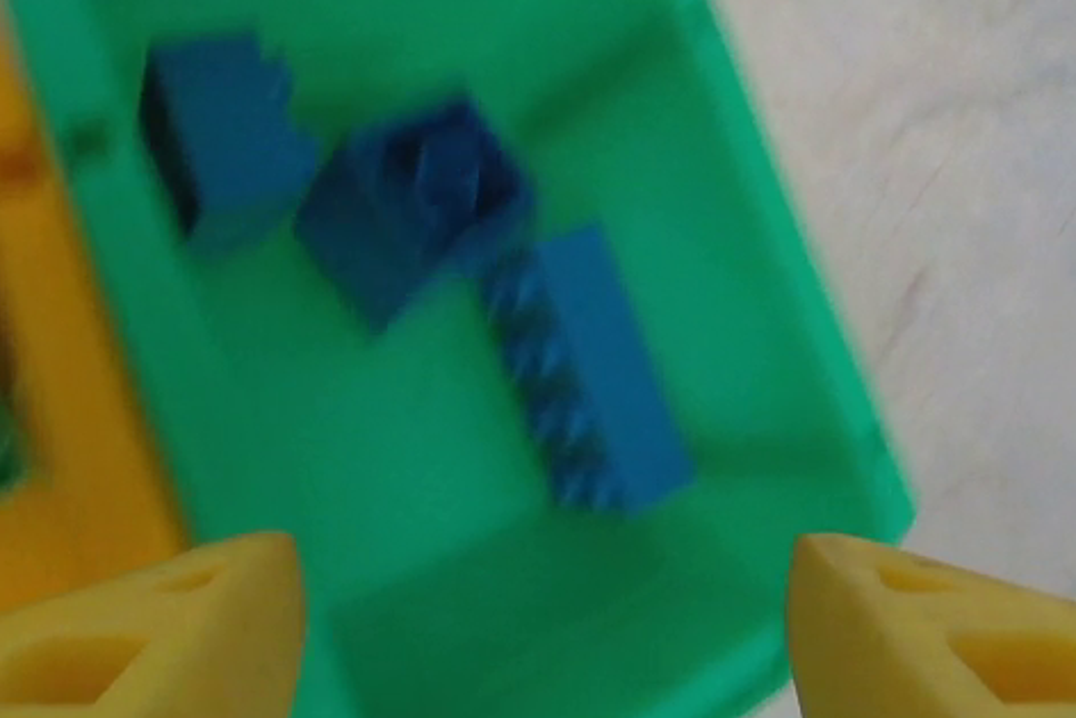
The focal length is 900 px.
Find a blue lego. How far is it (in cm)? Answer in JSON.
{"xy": [559, 308], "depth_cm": 19.7}
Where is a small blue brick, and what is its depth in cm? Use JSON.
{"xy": [422, 197], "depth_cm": 17.6}
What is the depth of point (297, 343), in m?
0.20
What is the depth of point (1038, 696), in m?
0.07
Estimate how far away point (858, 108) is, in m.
0.30
